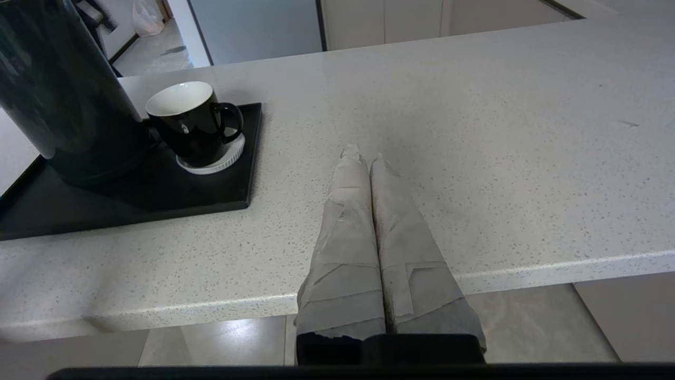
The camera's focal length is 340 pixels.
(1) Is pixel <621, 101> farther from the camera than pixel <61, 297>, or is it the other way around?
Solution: Pixel <621, 101>
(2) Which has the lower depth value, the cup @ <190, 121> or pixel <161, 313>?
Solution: Pixel <161, 313>
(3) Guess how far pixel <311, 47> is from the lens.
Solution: 163.0 centimetres
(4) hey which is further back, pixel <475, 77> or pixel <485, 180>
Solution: Pixel <475, 77>
